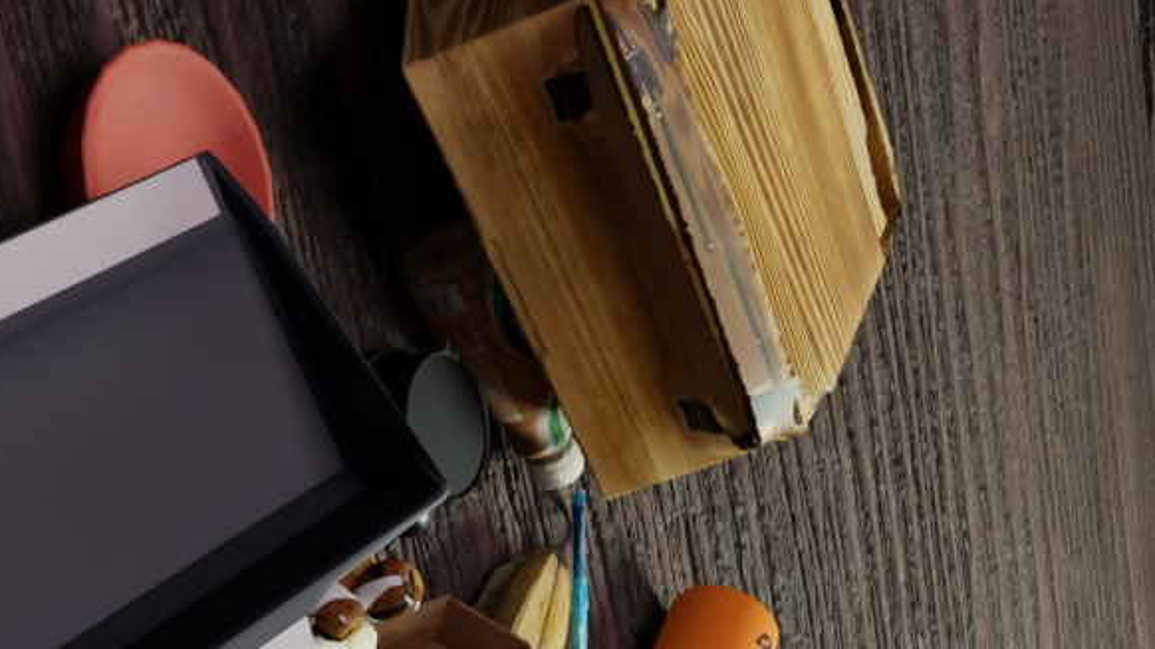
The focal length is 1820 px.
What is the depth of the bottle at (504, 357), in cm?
103.4
